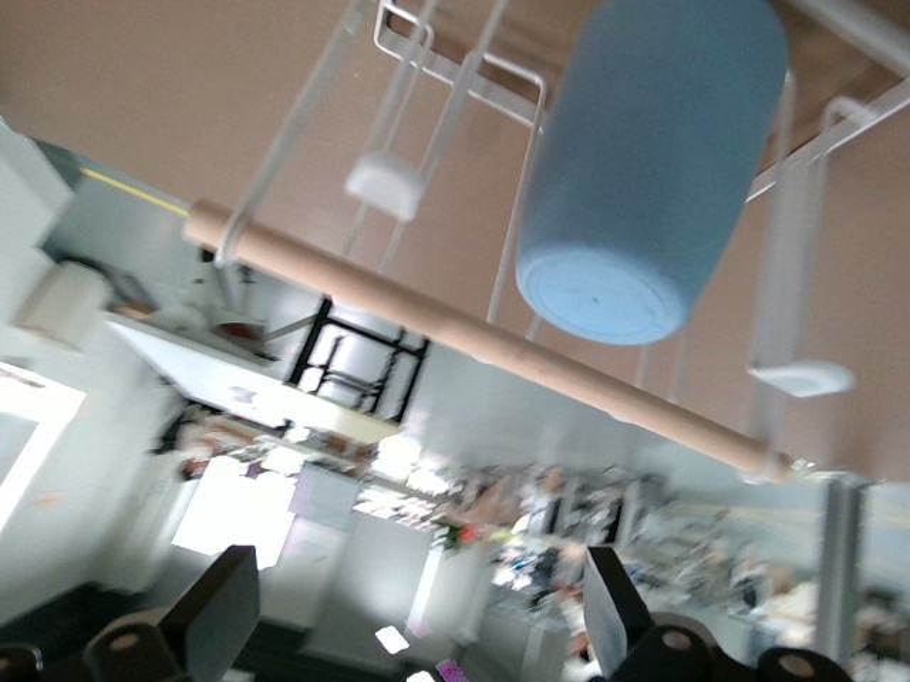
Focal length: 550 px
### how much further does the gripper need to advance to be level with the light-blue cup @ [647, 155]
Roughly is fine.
10 millimeters

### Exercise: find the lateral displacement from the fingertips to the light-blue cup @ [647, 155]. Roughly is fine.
right by 66 millimeters

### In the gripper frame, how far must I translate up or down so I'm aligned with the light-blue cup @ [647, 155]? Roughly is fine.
up by 119 millimeters

